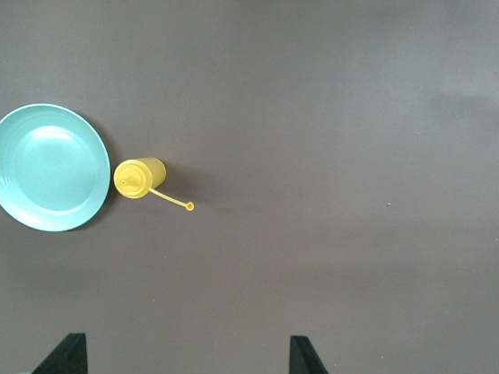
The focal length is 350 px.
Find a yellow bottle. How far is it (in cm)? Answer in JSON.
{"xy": [138, 177], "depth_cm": 41.1}
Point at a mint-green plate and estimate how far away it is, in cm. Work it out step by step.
Pixel: (47, 163)
Edges: (47, 104), (47, 230)
Apparent size = 230 - 104 = 126 px
Physical size: about 19.7 cm
Depth = focal length * physical size / apparent size = 350 * 19.7 / 126 = 54.7 cm
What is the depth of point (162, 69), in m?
0.528
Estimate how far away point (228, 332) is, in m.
0.615
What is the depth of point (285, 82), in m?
0.527
